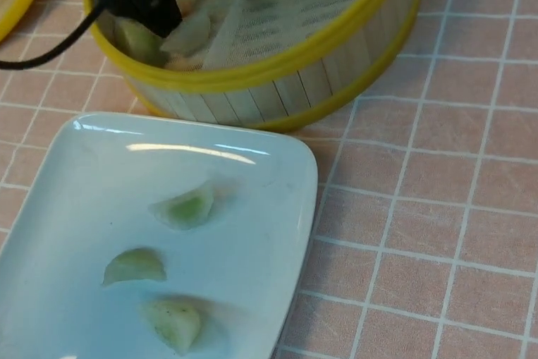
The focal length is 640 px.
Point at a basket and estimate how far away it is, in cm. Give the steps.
Location: (275, 94)
Endpoints: (124, 77), (392, 59)
Span in the image = √((392 − 124)² + (77 − 59)²) = 269 px
Physical span ≈ 19.7 cm
Distance from the camera = focal length × physical span / span in the image = 640 × 19.7 / 269 = 46.9 cm
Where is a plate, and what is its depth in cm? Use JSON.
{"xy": [62, 351], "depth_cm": 46.0}
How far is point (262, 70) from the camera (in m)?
0.425
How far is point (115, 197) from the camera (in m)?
0.499
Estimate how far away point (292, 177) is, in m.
0.447
